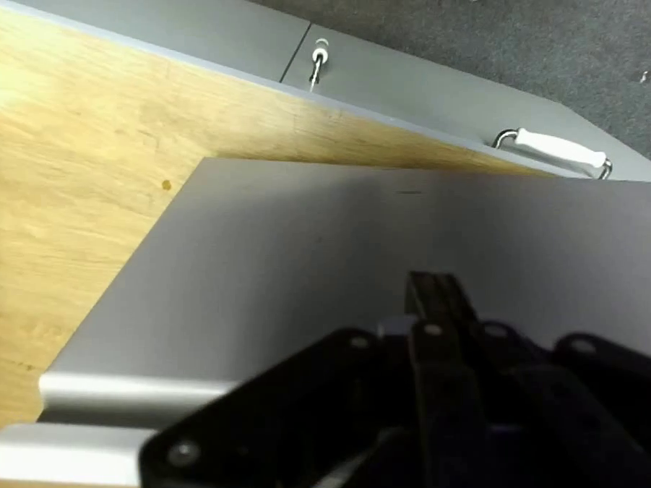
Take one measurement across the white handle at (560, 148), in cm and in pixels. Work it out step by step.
True span ≈ 10.3 cm
Endpoints: (515, 134), (605, 162)
Span in pixels = sqrt((605 - 515)^2 + (162 - 134)^2) = 94 px
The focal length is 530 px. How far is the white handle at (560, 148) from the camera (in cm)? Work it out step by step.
Distance = focal length * true span / span in pixels = 530 * 10.3 / 94 = 58.1 cm
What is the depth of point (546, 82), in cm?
128.7
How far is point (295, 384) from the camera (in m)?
0.104
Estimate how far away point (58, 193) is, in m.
0.517
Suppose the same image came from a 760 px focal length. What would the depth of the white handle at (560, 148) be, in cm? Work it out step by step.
Distance = focal length * true span / span in pixels = 760 * 10.3 / 94 = 83.3 cm
